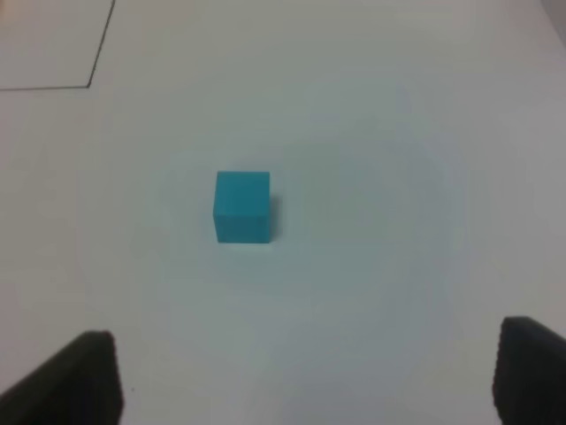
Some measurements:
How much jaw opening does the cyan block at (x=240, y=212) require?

For the cyan block at (x=240, y=212), the width is 37 millimetres.

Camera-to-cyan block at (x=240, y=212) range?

By my estimate, the cyan block at (x=240, y=212) is 355 millimetres from the camera.

